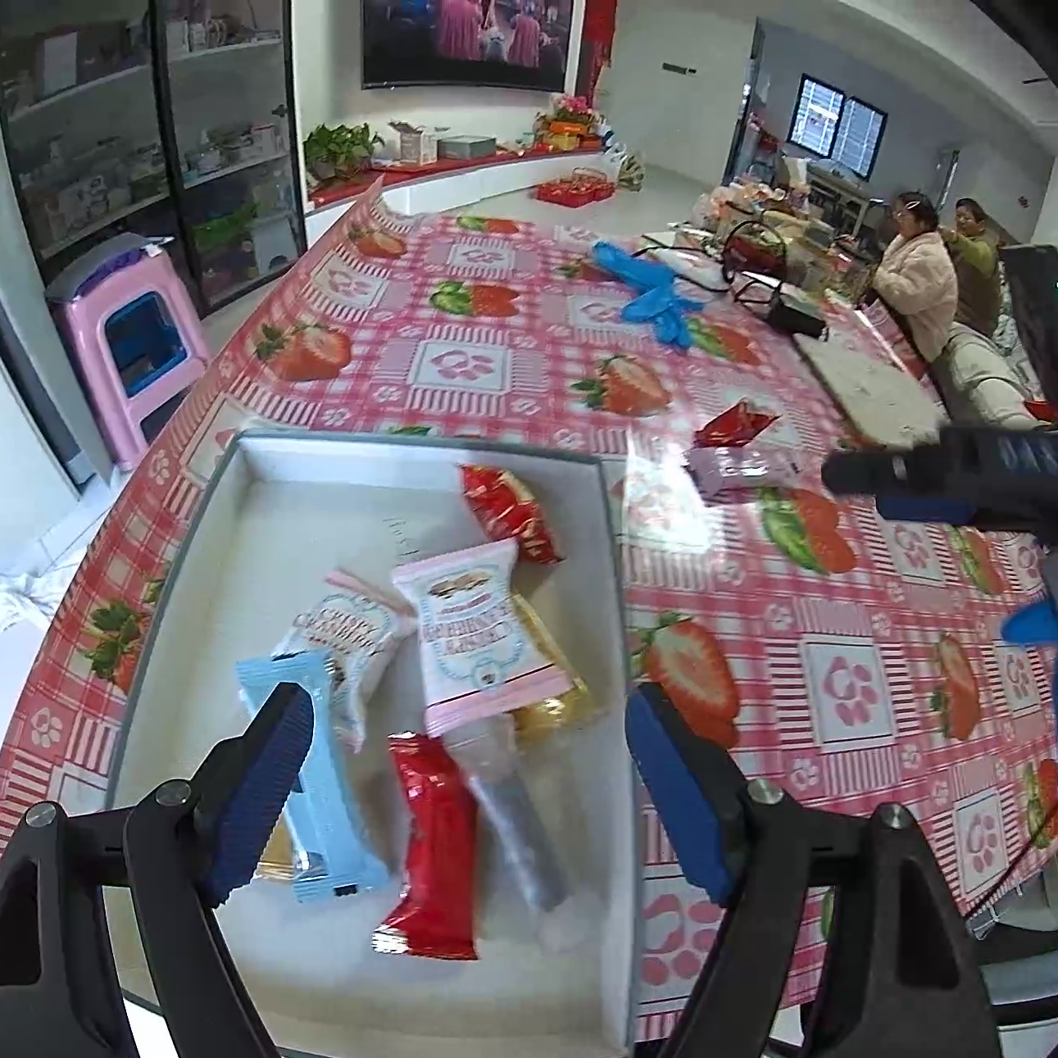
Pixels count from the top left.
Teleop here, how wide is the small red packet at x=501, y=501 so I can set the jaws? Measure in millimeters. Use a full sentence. A grasp on the small red packet at x=501, y=501 requires a jaw opening of about 28mm.
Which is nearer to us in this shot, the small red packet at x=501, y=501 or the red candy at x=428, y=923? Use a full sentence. The nearer to the camera, of the small red packet at x=501, y=501 and the red candy at x=428, y=923, is the red candy.
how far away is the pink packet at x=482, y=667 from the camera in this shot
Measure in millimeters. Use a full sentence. The z-distance from the camera to the pink packet at x=482, y=667 is 191mm.
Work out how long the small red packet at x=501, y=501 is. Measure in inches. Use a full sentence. Taking its longest dimension, the small red packet at x=501, y=501 measures about 2.2in.
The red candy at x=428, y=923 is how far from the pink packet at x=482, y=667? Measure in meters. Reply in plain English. Straight-line distance, the pink packet at x=482, y=667 to the red candy at x=428, y=923: 0.101m.
